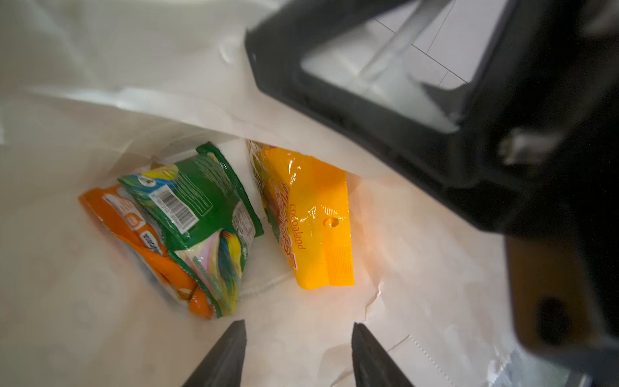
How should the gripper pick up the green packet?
Pinch it gently by an edge so that the thin wrapper doesn't tear and its contents aren't crushed.

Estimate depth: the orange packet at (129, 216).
153 millimeters

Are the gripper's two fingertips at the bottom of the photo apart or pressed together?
The two fingertips are apart, with a gap between them.

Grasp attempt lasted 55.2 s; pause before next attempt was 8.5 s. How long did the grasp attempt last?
The grasp attempt lasted 55.2 s.

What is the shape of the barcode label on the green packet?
The barcode label is roughly rectangular.

